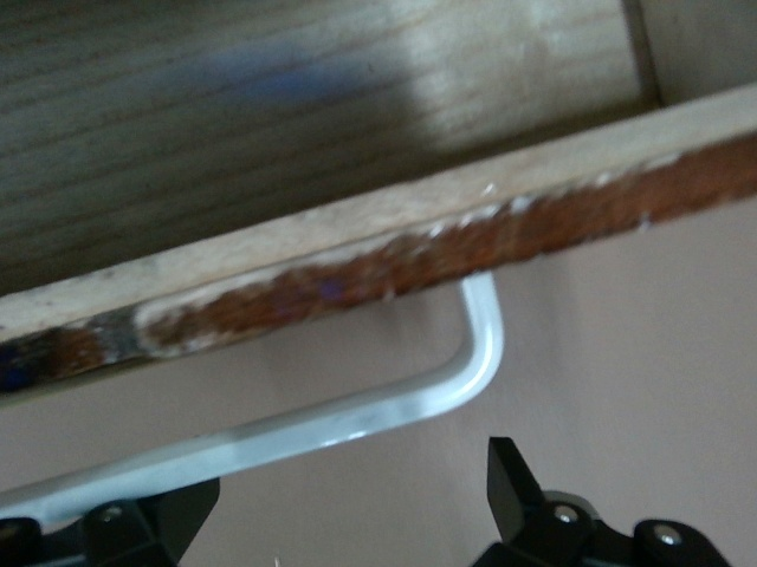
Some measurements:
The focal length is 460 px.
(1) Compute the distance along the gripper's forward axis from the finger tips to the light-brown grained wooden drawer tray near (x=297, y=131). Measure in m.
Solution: 0.081
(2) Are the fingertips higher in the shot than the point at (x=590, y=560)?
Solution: yes
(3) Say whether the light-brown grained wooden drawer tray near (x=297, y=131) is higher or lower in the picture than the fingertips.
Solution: higher
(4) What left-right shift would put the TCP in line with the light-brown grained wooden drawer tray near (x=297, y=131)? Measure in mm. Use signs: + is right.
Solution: -33
